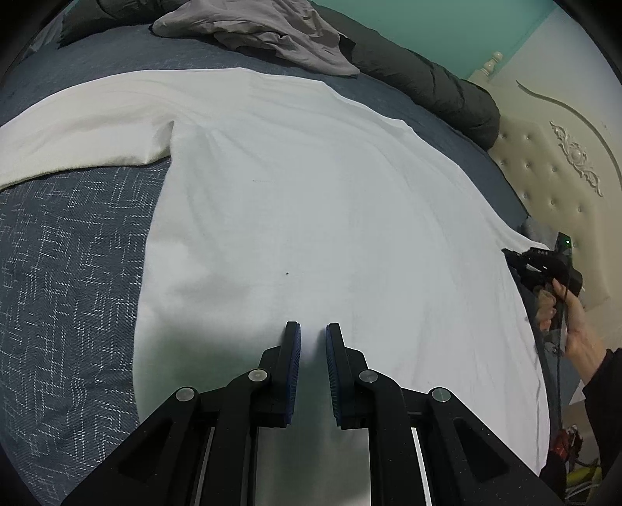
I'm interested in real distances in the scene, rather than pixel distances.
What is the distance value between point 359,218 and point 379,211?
2.9cm

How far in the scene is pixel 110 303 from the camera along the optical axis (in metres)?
0.088

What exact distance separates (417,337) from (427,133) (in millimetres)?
554

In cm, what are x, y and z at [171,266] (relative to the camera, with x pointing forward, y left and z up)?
(10.0, 6.7, -0.1)

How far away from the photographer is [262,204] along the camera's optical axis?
0.146m

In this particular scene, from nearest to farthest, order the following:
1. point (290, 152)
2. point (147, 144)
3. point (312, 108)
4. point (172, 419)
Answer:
1. point (172, 419)
2. point (147, 144)
3. point (290, 152)
4. point (312, 108)

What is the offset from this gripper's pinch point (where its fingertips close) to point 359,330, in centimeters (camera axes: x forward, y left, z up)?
(0.7, -2.9, -0.4)

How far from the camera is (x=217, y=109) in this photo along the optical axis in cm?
16.9

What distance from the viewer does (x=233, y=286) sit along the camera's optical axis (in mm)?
116

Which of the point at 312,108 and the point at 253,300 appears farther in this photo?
the point at 312,108

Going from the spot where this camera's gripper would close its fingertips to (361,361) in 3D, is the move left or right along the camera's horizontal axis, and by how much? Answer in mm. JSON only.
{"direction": "right", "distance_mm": 20}

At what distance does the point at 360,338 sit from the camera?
135mm

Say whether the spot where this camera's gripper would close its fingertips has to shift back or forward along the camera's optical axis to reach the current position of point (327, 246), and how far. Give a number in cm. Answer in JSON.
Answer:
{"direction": "forward", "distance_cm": 2.5}

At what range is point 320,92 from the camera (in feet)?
0.945

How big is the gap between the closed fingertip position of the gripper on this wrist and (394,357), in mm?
59

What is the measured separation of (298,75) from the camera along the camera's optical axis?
326mm

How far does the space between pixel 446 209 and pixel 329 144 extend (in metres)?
0.174

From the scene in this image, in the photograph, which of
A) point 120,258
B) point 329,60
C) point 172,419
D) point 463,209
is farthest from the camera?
point 329,60

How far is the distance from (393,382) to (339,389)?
0.019 m

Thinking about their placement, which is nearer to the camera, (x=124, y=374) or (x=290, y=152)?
(x=124, y=374)

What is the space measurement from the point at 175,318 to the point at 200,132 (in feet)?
0.402

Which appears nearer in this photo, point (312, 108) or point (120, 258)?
point (120, 258)

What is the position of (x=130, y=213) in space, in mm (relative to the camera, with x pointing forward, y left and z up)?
(107, 105, 30)

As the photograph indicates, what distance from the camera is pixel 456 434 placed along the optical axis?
4.5cm

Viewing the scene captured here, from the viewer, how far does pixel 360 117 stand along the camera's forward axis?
11.76 inches

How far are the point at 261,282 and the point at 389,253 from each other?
10.3cm

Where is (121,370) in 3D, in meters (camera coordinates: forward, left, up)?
(0.078, 0.089, -0.049)
